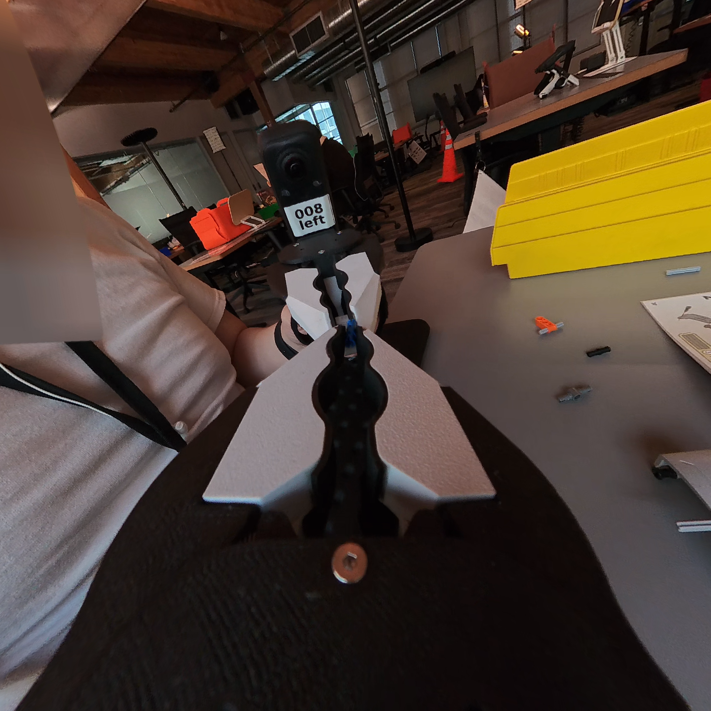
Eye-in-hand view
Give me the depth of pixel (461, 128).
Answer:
Seen from the camera, pixel (461, 128) lies at a depth of 61.3 inches.
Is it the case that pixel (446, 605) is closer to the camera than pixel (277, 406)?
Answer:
yes
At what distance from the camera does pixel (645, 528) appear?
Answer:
From the viewpoint of this photo, pixel (645, 528) is 6.2 inches away.
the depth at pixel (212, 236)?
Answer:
Relative to the camera, pixel (212, 236) sits at a depth of 104.2 inches.
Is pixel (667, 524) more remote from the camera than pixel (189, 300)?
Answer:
no
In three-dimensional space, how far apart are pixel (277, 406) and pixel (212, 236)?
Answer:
Measured point to point, pixel (277, 406) and pixel (212, 236) are 119.8 inches apart.
